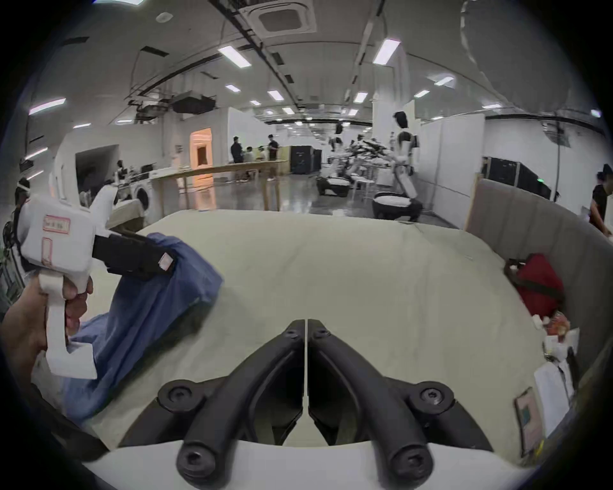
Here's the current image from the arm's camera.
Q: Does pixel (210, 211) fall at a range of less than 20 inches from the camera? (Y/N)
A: N
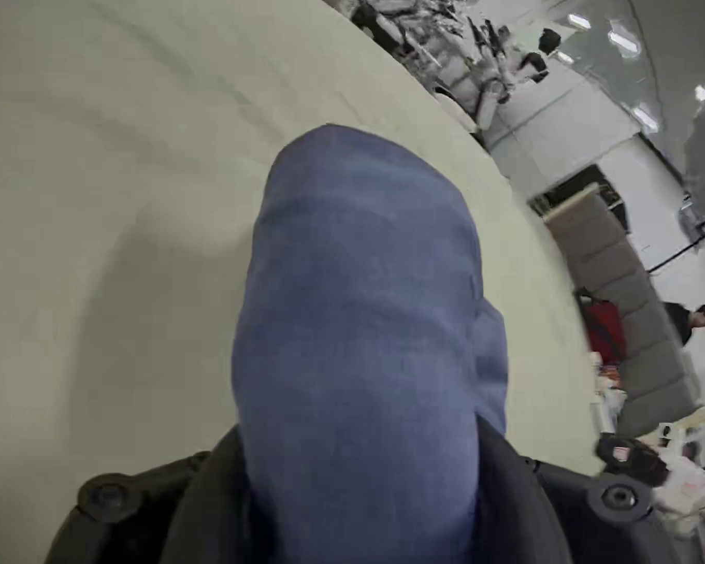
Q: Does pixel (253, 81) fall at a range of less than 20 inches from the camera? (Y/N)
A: Y
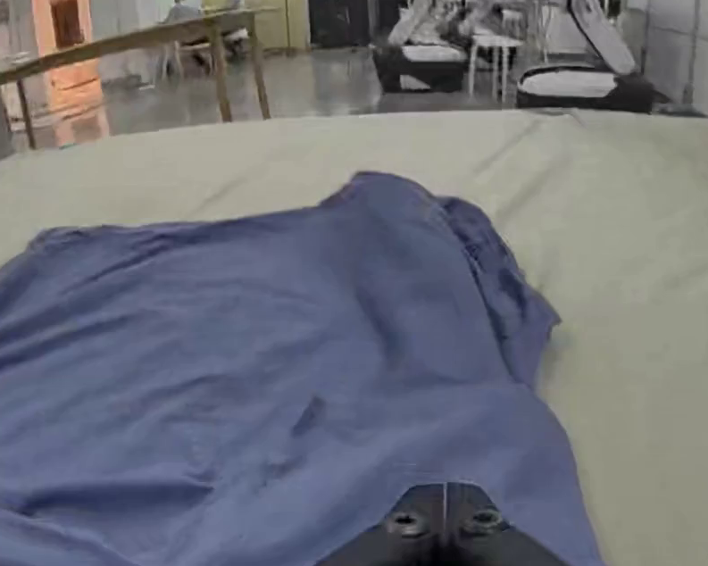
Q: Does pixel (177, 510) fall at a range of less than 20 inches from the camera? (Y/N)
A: Y
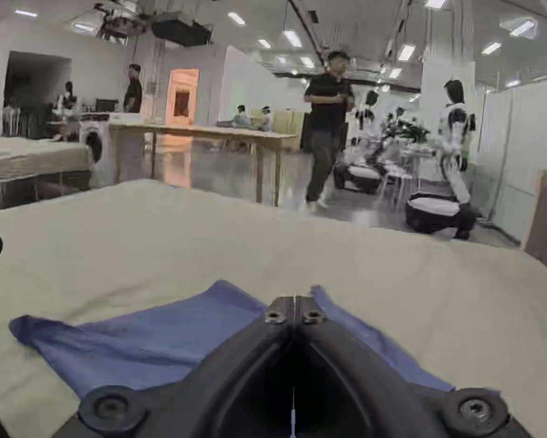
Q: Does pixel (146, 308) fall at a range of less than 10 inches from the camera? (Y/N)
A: N
